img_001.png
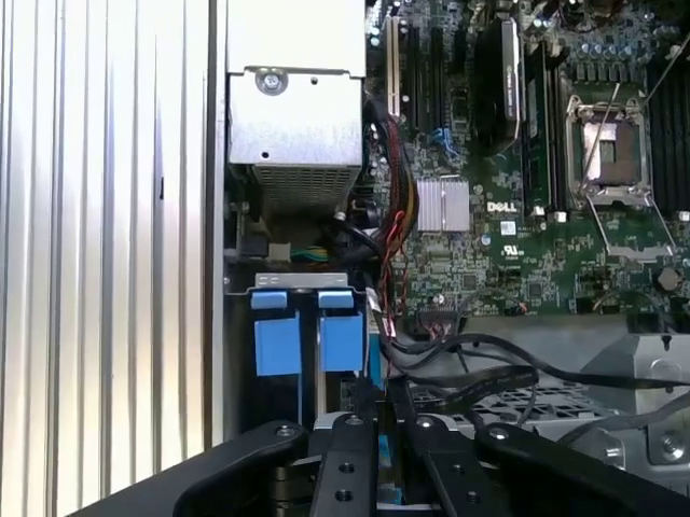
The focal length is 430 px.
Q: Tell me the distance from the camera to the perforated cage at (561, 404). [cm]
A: 31 cm
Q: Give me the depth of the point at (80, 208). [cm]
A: 34 cm
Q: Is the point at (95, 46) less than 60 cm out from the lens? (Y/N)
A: Y
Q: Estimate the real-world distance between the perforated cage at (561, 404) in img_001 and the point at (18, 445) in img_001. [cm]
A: 41 cm
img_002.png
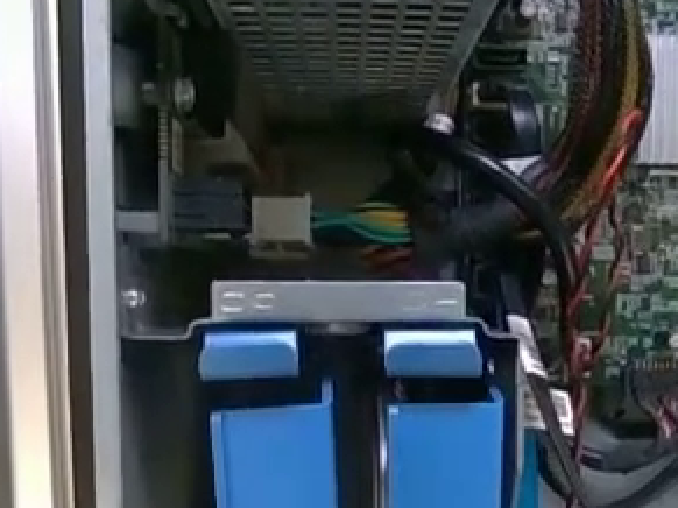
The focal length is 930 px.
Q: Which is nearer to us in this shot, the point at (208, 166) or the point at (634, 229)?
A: the point at (208, 166)
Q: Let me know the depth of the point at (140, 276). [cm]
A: 17 cm
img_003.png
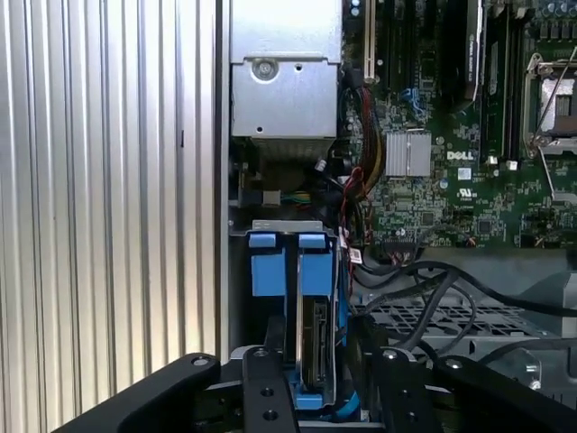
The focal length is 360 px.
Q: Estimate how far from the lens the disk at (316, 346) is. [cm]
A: 24 cm
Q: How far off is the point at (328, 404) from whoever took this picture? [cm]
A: 23 cm
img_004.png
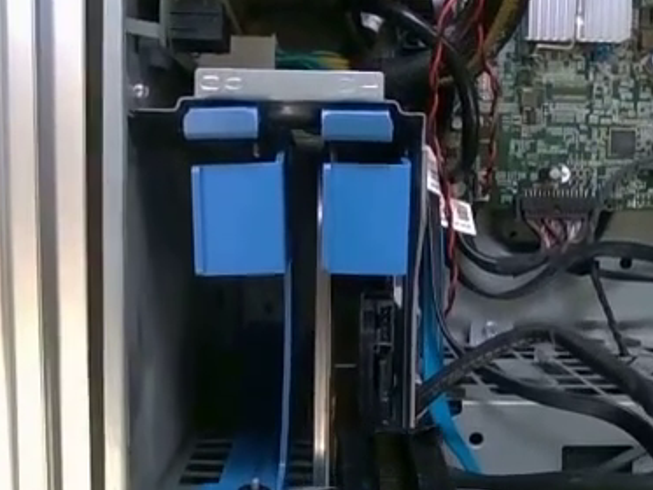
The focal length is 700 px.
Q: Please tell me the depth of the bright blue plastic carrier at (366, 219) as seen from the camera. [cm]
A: 16 cm
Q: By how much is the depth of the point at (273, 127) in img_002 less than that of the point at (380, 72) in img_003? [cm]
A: 6 cm
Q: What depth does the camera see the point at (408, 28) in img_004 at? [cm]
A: 23 cm
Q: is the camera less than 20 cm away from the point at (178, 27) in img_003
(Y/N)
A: N
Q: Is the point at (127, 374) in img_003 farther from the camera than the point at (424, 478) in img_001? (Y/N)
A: Y
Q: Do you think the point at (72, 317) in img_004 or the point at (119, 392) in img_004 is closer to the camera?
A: the point at (119, 392) in img_004
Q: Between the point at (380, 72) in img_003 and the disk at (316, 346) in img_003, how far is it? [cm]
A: 27 cm
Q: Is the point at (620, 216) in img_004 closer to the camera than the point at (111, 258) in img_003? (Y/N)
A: Y
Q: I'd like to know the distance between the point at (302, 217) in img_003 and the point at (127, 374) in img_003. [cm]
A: 26 cm
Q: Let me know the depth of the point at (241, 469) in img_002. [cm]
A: 16 cm
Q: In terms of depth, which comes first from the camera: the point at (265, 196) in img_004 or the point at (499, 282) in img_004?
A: the point at (265, 196) in img_004
